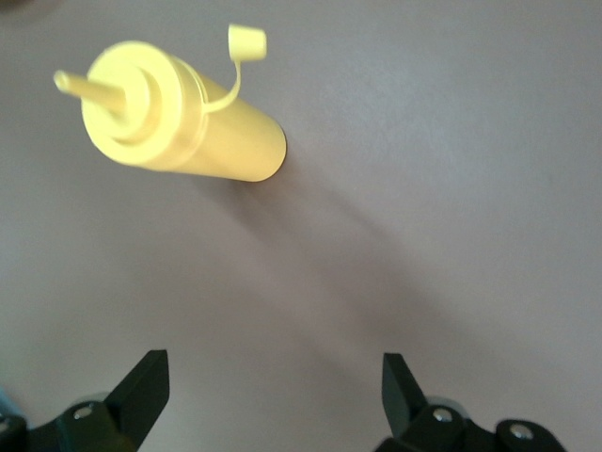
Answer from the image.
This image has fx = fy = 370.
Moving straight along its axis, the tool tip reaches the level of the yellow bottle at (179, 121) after 30 mm.
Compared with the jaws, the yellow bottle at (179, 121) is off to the left.
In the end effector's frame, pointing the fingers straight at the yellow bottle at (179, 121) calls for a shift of 51 mm to the left and 110 mm up.
